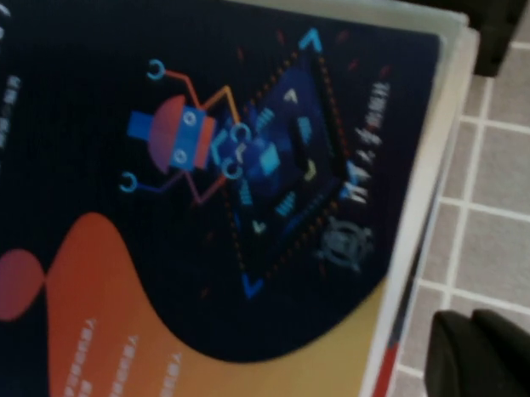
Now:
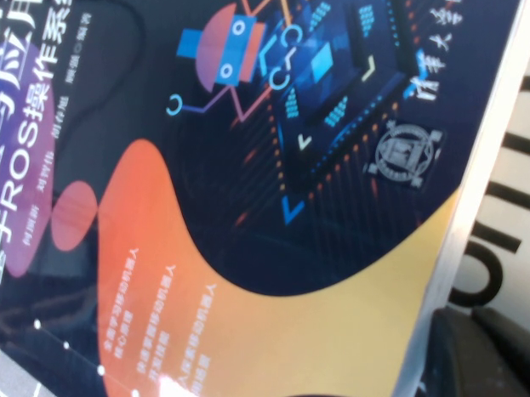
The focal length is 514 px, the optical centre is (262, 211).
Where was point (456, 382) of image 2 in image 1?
on the gripper
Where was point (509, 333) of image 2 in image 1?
on the gripper
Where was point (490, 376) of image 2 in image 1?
on the gripper
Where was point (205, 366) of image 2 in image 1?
out of view
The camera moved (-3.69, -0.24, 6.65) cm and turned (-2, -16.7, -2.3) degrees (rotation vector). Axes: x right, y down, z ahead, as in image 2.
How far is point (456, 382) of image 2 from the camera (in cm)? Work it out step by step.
Same point in image 1: it moves with the camera, so can't triangulate
Depth by eye ≈ 8.9 cm
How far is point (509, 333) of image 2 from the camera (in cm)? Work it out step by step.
Same point in image 1: it moves with the camera, so can't triangulate
Depth by eye ≈ 10.2 cm
